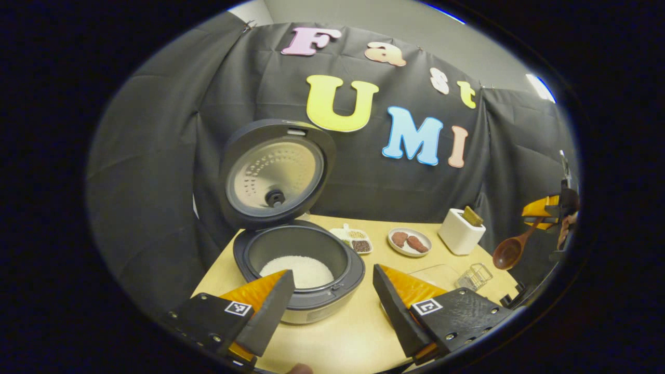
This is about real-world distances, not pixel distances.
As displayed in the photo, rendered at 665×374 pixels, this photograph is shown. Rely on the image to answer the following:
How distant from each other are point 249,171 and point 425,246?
0.757 meters

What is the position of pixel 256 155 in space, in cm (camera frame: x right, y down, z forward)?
(-13.2, -7.3, 25.8)

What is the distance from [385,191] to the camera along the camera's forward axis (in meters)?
0.875

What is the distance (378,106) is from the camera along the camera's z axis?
711 millimetres

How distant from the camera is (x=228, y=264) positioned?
38.8cm

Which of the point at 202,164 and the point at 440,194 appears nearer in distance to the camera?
the point at 202,164

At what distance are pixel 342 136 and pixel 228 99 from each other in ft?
2.092

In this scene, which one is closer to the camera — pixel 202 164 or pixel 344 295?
pixel 344 295

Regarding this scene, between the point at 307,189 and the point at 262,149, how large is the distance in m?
0.180

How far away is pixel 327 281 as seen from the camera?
353 mm

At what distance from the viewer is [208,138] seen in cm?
62.9

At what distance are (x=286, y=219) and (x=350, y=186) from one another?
49.2 centimetres

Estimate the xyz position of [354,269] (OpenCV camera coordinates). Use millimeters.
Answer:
(41, 175, 300)

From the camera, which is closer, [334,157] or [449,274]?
[334,157]

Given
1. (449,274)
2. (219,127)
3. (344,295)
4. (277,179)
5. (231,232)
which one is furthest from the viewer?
(231,232)

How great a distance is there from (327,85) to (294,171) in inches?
23.98

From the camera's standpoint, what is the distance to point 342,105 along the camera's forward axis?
2.269ft

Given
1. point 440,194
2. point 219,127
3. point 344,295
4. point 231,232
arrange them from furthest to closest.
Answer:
point 440,194 > point 231,232 > point 219,127 > point 344,295

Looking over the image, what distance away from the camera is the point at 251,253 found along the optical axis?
0.292m

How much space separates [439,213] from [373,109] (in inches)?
34.64

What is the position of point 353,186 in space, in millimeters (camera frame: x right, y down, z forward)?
(98, -36, 839)

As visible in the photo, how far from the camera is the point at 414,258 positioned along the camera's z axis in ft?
1.865

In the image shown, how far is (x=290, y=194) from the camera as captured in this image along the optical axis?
0.387 m
